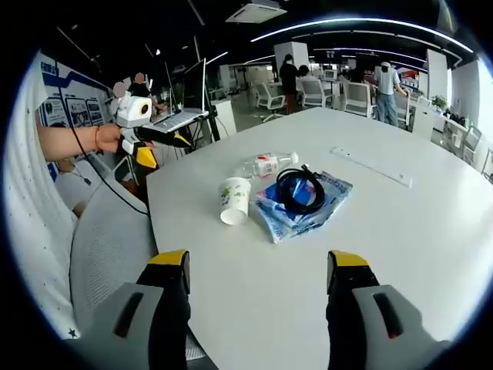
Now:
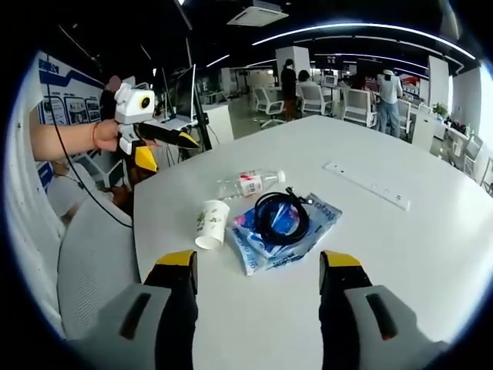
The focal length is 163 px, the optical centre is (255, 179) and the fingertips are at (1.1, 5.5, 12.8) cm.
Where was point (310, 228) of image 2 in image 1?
[326, 200]
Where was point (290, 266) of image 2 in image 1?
[312, 233]
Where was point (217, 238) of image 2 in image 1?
[243, 210]
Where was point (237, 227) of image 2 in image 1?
[260, 201]
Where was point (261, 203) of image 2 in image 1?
[281, 178]
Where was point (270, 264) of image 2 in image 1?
[294, 232]
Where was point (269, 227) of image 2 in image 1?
[291, 198]
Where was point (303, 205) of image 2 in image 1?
[318, 180]
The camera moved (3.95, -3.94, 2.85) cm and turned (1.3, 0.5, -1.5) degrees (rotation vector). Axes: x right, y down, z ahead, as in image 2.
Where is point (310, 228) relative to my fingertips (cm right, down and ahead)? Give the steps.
In image 1: (326, 200)
Lens distortion: too large to triangulate
Depth ≈ 29.5 cm
Right of the camera ≈ 10.7 cm
Down from the camera ≈ 9.5 cm
From the fingertips = (right, down, depth) - fingertips = (10.7, 9.5, 29.5) - (1.1, 5.5, 12.8) = (9.6, 4.0, 16.7) cm
Would closing now pinch that exact spot? no
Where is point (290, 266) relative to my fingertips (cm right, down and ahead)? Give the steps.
In image 1: (312, 233)
Lens distortion: too large to triangulate
Depth ≈ 24.5 cm
Right of the camera ≈ 6.0 cm
Down from the camera ≈ 14.8 cm
From the fingertips = (right, down, depth) - fingertips = (6.0, 14.8, 24.5) - (1.1, 5.5, 12.8) = (4.9, 9.3, 11.7) cm
Would closing now pinch that exact spot? no
